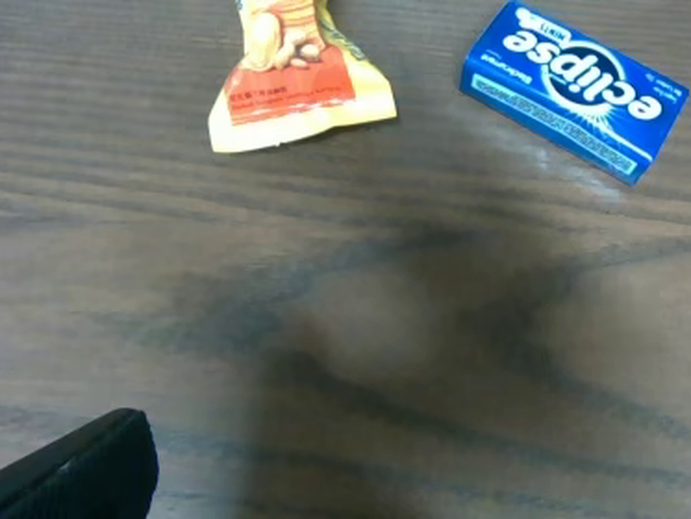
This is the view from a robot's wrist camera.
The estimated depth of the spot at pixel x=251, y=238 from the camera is 8.6 inches.
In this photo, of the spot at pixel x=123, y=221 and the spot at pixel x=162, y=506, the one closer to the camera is the spot at pixel x=162, y=506.
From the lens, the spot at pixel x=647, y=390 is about 7.4 inches away.
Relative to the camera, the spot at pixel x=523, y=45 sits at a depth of 8.3 inches.
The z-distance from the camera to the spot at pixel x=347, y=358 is 7.9 inches.
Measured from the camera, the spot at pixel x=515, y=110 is 8.5 inches away.
